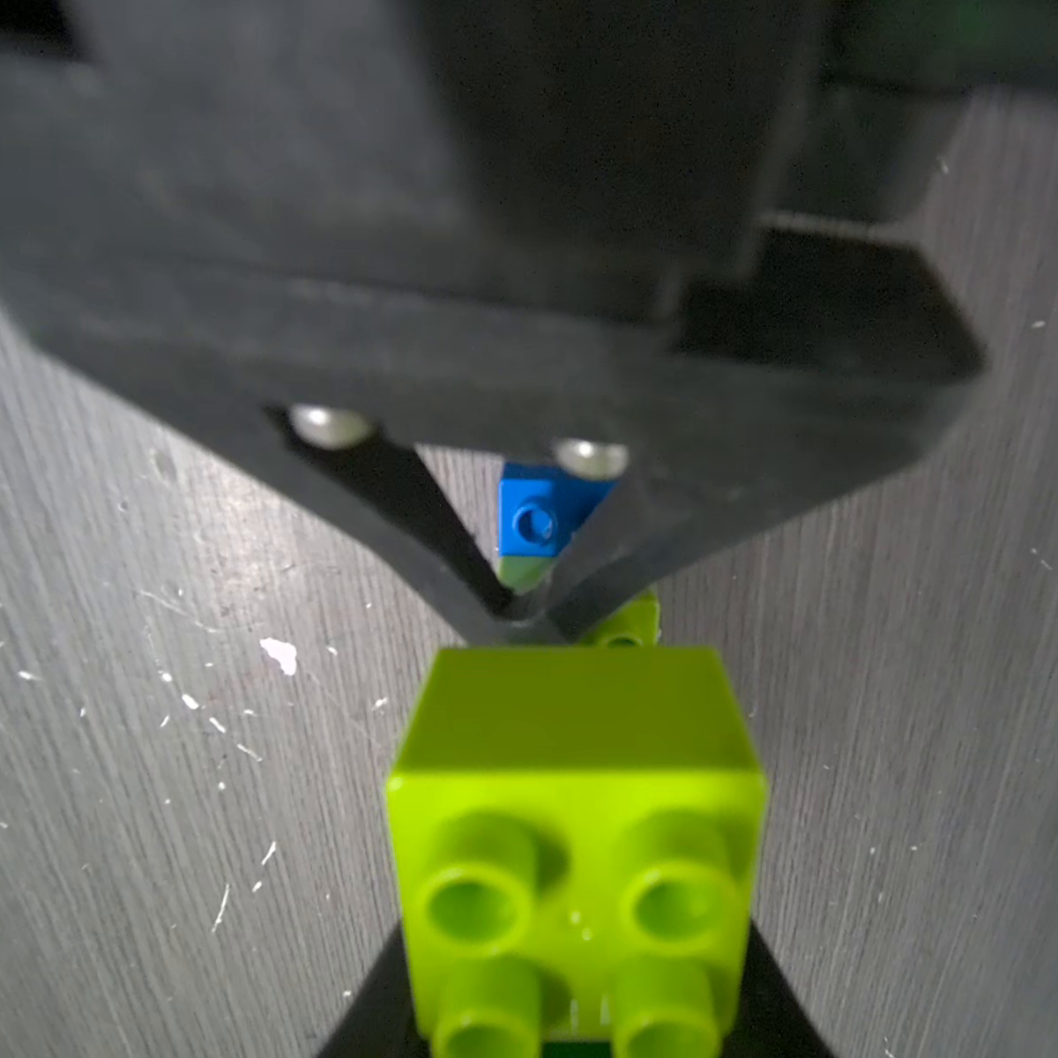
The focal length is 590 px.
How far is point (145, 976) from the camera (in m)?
0.188
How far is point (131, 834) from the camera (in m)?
0.169
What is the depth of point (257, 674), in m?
0.154
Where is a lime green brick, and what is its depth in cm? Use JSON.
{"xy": [578, 777], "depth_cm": 5.4}
